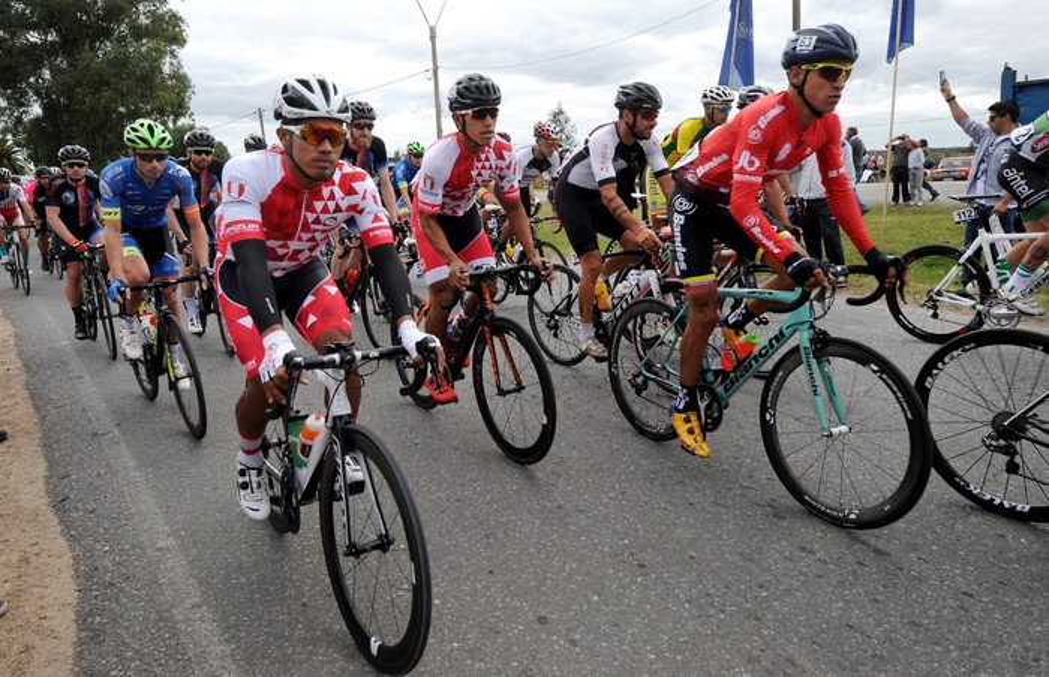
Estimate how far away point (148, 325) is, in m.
5.422
